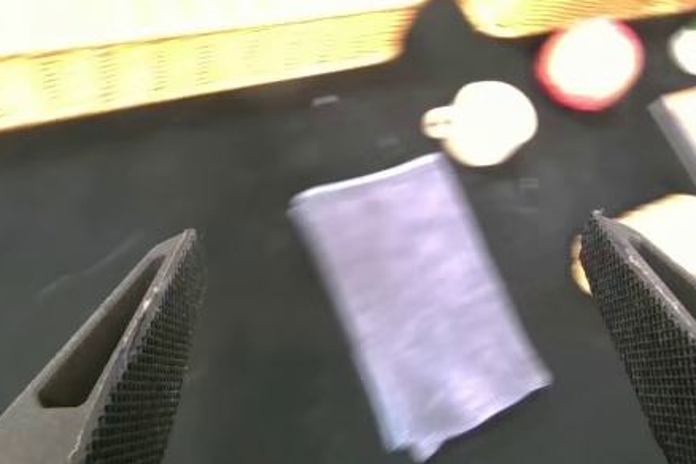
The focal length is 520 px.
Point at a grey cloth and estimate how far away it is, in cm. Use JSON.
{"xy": [450, 364], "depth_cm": 32.5}
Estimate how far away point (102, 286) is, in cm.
28.9
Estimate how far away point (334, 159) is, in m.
0.36
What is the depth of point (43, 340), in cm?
27.2
